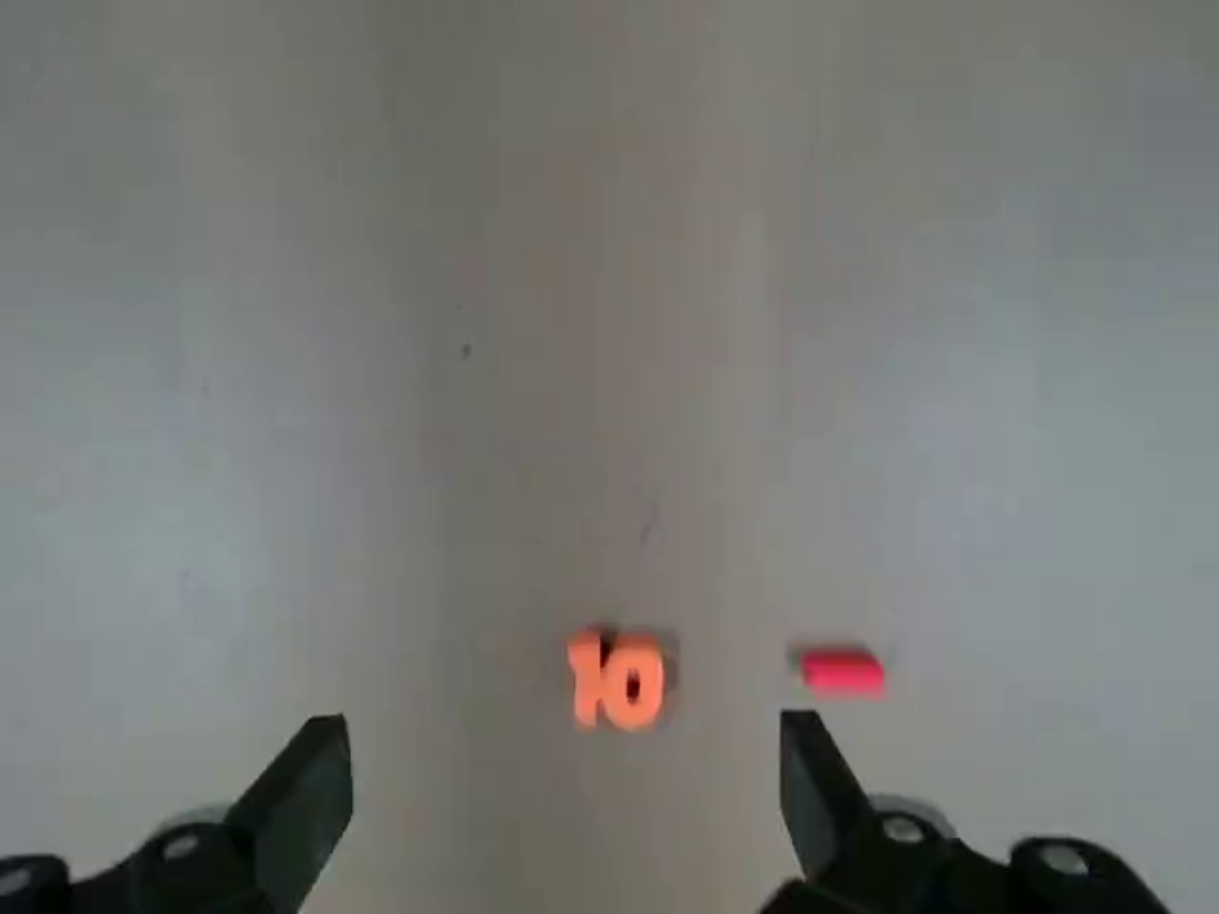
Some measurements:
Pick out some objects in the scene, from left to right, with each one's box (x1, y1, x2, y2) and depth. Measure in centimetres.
- orange number 10: [568, 630, 665, 731]; 31.0 cm
- red block: [802, 649, 886, 699]; 30.5 cm

